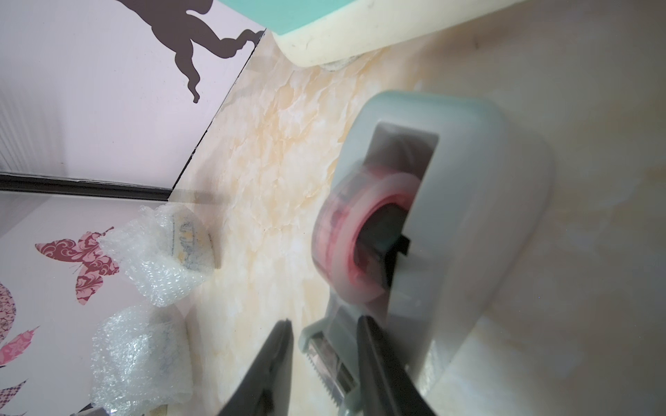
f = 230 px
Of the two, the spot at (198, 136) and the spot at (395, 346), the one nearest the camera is the spot at (395, 346).
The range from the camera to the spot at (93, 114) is 436mm.
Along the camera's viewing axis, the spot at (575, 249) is 76mm out.
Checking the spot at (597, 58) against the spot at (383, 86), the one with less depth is the spot at (597, 58).
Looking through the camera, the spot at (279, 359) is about 73mm away.
